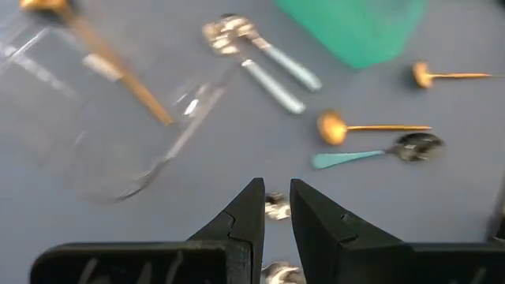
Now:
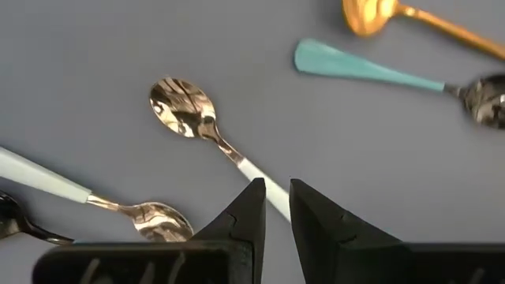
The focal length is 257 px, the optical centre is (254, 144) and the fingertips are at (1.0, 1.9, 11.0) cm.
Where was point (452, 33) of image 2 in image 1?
[377, 128]
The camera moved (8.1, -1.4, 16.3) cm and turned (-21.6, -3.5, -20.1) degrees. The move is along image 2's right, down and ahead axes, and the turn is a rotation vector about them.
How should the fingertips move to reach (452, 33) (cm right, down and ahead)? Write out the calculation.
In image 1: (377, 128)
Lens distortion: small
Corrected for the turn = (377, 128) rotated by (21.6, 3.5, 20.1) degrees = (421, 77)
Shift in y = 77 - 33 = 44 px
Pixels from centre = 77 - 144 = -67 px
Depth = (focal length * move down - pixels from centre * move ahead) / shift = (257 * (-1.4) - (-67) * 16.3) / 44 = (-359.8 - (-1092.1)) / 44 = 732.3 / 44 = 16.6 cm
Right of the camera ~ 13.0 cm
Down from the camera ~ -7.3 cm
Offset = (right, down, depth) - fingertips = (13.0, -7.3, 16.6) - (1.0, 1.9, 11.0) = (12.0, -9.2, 5.6) cm
Would closing now pinch that exact spot? no
